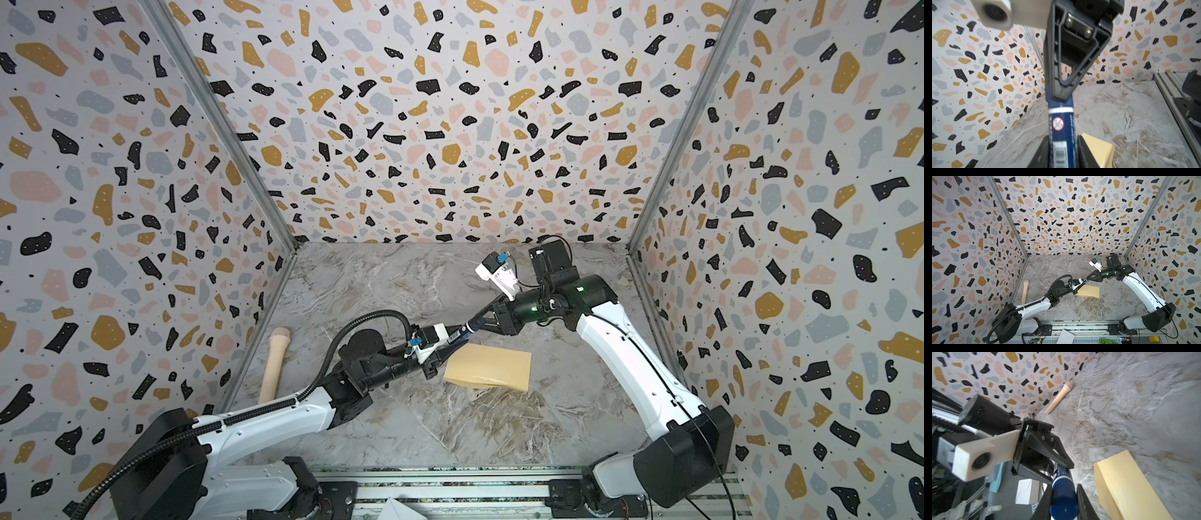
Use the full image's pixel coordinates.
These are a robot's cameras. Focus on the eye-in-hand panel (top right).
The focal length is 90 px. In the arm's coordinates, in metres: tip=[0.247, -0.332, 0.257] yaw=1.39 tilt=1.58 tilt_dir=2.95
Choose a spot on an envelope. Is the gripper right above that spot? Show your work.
Envelope: at (1098, 148)
Going straight down, the gripper lands at: (1063, 142)
Offset right in the picture: about 0.038 m
Offset up in the picture: about 0.136 m, after correcting for the viewing angle (in raw pixels, the point is below the landing spot)
Picture right, in the arm's axes = (cos(yaw), sin(yaw)) = (cos(1.39), sin(1.39)) = (0.180, 0.984)
Picture up, in the arm's axes = (-sin(yaw), cos(yaw)) = (-0.984, 0.180)
Move = offset right * picture right + offset up * picture up = 0.038 * (0.180, 0.984) + 0.136 * (-0.984, 0.180) = (-0.127, 0.062) m
Goal = tip + move = (0.247, -0.332) + (-0.127, 0.062) = (0.120, -0.270) m
Length of the move = sqrt((-0.127)^2 + 0.062^2) = 0.141 m
Lined up (within 0.02 m)? 0.141 >= 0.02, so no
